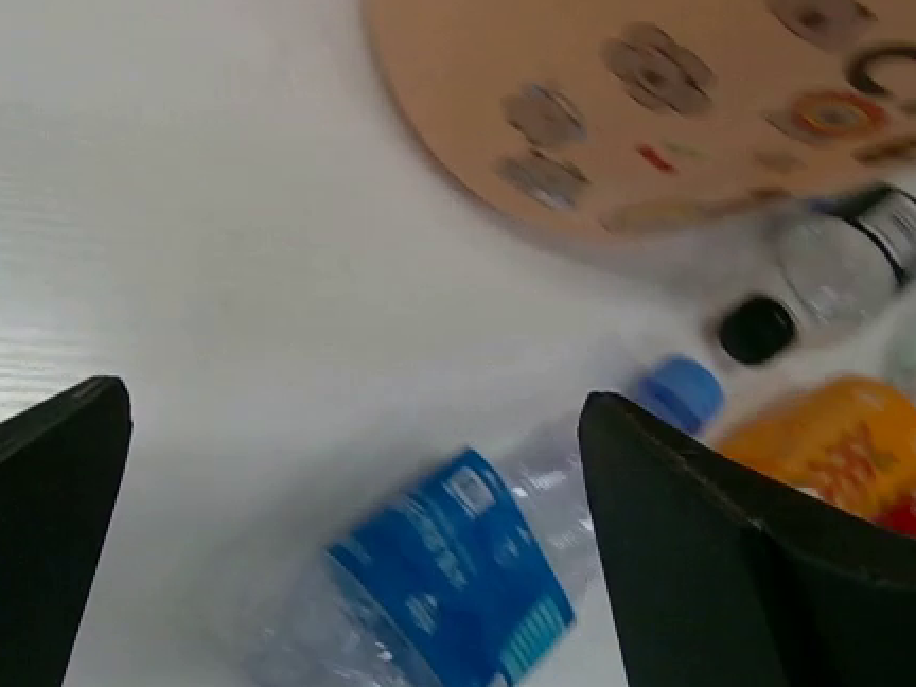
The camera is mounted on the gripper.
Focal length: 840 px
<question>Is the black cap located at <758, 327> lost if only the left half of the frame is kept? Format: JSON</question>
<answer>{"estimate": "yes"}</answer>
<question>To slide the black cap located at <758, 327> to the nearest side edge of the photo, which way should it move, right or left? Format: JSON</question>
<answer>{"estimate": "right"}</answer>
